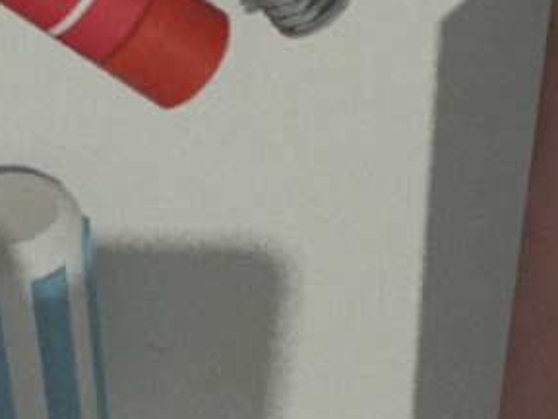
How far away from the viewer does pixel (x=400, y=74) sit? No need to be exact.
0.22 meters
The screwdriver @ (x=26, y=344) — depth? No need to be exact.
0.23 meters
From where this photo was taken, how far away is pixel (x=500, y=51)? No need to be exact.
0.22 meters
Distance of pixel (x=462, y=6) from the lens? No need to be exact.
0.21 meters
